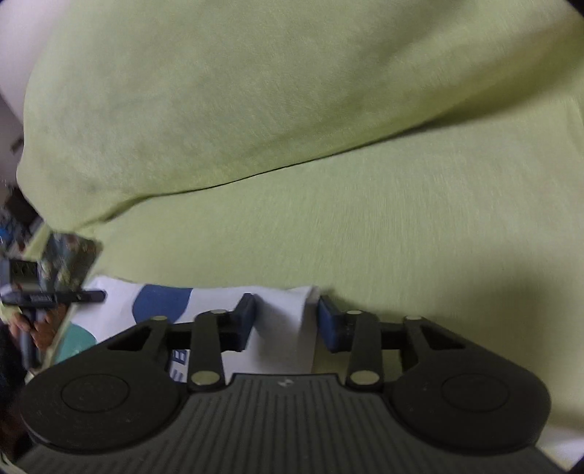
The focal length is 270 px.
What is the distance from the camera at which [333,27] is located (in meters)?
0.186

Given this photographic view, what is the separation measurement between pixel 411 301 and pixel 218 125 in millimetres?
274

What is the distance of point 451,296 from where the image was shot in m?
0.127

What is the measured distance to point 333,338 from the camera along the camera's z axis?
3.79 inches

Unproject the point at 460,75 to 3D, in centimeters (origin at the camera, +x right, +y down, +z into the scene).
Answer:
(16.1, -14.7, 18.5)

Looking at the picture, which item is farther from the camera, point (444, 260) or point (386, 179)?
point (386, 179)

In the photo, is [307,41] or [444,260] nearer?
[444,260]

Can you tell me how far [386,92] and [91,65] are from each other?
0.389 m

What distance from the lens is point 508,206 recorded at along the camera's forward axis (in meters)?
0.137

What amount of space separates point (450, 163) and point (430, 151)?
0.082 feet

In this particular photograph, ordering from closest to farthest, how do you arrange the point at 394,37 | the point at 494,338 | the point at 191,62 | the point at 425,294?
1. the point at 494,338
2. the point at 425,294
3. the point at 394,37
4. the point at 191,62

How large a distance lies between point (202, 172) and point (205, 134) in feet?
0.194

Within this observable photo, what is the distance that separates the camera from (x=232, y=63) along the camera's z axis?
0.235 metres

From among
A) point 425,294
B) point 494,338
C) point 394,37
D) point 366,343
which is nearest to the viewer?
point 366,343

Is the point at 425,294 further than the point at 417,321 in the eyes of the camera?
Yes

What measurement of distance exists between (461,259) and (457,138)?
126 millimetres

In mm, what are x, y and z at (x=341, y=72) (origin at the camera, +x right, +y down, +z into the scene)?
(50, -149, 218)

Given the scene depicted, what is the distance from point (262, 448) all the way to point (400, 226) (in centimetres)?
16.4

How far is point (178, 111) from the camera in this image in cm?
29.4

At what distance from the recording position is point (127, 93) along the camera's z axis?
0.943ft

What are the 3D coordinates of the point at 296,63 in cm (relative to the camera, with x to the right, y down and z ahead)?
(0.8, -15.9, 22.1)

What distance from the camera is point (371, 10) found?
165 mm

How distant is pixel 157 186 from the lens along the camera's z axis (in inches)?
15.99
